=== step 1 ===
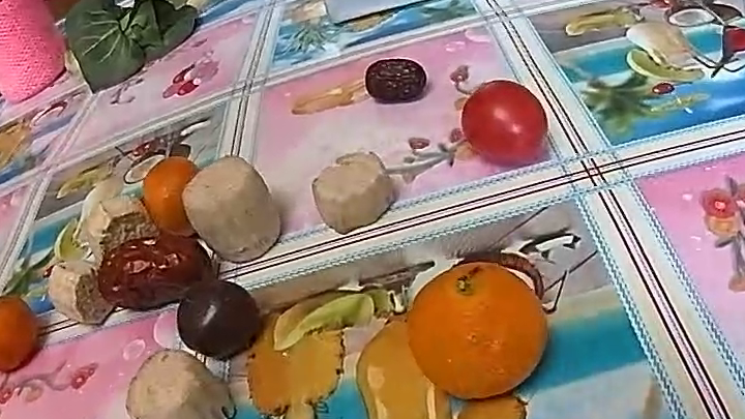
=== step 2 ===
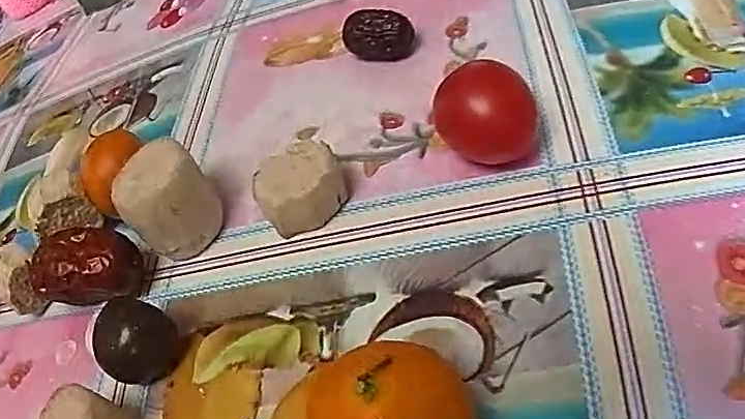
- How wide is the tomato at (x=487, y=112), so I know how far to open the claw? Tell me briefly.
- The tomato at (x=487, y=112) measures 31 millimeters across.
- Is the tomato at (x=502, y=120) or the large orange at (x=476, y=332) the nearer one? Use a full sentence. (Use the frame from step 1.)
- Comparing the tomato at (x=502, y=120) with the large orange at (x=476, y=332), the nearer to the camera is the large orange.
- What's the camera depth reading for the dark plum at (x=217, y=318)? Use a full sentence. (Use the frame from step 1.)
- Looking through the camera, the dark plum at (x=217, y=318) is about 190 millimeters away.
